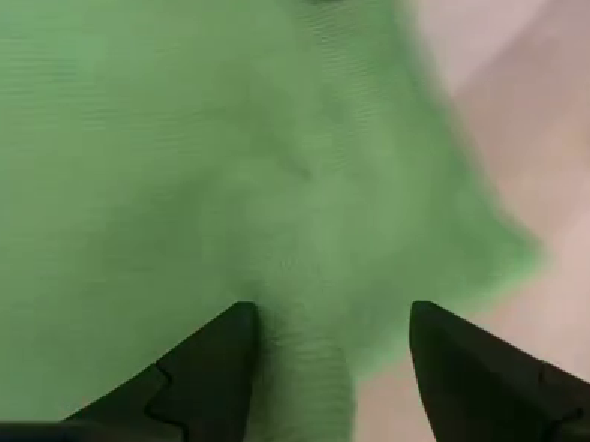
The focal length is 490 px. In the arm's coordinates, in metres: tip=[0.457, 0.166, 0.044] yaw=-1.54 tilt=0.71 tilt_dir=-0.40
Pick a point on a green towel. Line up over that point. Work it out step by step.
Green towel: at (169, 135)
Where the gripper would land: (283, 334)
Error right in the picture ≈ -0.037 m
Error up in the picture ≈ 0.057 m
Picture right, in the arm's axes = (cos(yaw), sin(yaw)) = (cos(-1.54), sin(-1.54)) = (0.031, -1.000)
Picture up, in the arm's axes = (-sin(yaw), cos(yaw)) = (1.000, 0.031)
Move = error right * picture right + error up * picture up = -0.037 * (0.031, -1.000) + 0.057 * (1.000, 0.031) = (0.056, 0.039) m
Target = tip + move = (0.457, 0.166) + (0.056, 0.039) = (0.513, 0.205) m
Length of the move = sqrt(0.056^2 + 0.039^2) = 0.068 m
Lined up already (within 0.02 m)? 0.068 >= 0.02, so no
